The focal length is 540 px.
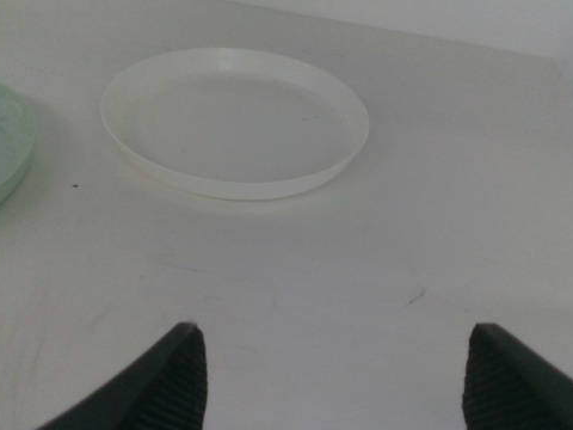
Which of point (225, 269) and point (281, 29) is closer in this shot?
point (225, 269)

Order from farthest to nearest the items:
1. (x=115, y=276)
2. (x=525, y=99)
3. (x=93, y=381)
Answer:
(x=525, y=99) → (x=115, y=276) → (x=93, y=381)

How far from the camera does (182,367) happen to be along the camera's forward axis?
0.319ft

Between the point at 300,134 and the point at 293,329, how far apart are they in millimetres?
175

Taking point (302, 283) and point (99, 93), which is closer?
point (302, 283)

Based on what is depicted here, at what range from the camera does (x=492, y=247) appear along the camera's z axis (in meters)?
0.337

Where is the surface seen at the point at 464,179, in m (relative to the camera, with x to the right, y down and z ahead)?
(0.130, -0.026, 0.388)

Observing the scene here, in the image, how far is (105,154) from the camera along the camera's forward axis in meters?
0.366

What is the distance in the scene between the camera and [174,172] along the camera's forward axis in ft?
1.089

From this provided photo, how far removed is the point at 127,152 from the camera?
13.45 inches

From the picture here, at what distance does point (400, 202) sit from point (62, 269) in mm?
210

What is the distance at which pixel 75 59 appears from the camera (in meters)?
0.454

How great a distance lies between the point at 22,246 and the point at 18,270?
0.018 metres

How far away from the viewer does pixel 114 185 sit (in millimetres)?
343

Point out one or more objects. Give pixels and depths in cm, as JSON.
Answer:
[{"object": "white bowl", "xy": [236, 120], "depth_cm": 40.9}]

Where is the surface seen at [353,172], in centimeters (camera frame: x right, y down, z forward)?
(4.8, -3.0, 38.1)

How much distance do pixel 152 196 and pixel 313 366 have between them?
0.150m

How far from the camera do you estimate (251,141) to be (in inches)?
15.44
